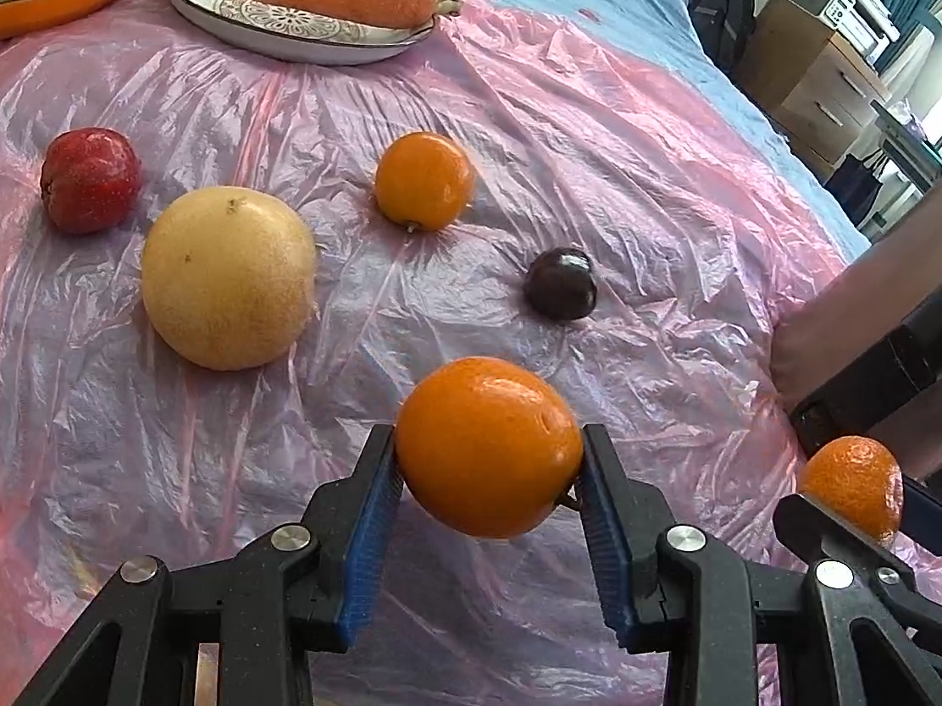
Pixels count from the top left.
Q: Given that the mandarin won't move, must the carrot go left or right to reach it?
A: Right.
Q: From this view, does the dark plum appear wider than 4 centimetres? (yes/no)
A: No.
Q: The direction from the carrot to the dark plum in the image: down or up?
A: Down.
